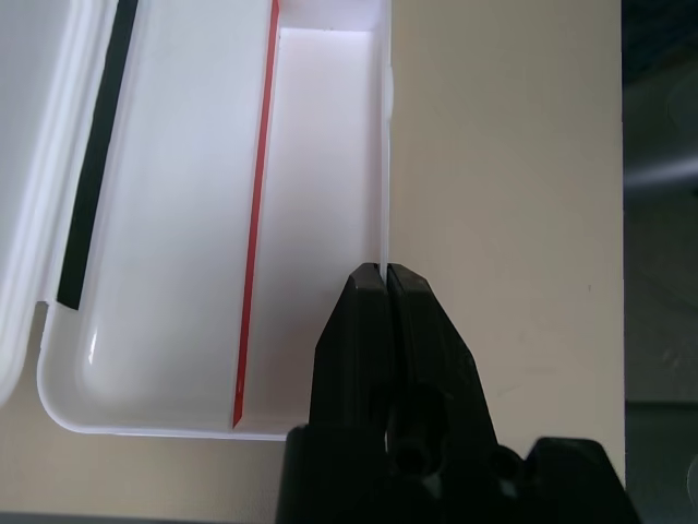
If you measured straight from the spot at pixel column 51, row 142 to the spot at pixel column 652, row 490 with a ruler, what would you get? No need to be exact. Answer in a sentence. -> That's roughly 33 centimetres.
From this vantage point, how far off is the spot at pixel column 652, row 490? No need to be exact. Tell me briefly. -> Looks like 24 centimetres.
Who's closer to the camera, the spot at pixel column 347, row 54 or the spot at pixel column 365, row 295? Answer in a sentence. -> The spot at pixel column 365, row 295 is nearer the lens.
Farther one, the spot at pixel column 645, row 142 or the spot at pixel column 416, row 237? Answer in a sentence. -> The spot at pixel column 645, row 142 lies farther out.
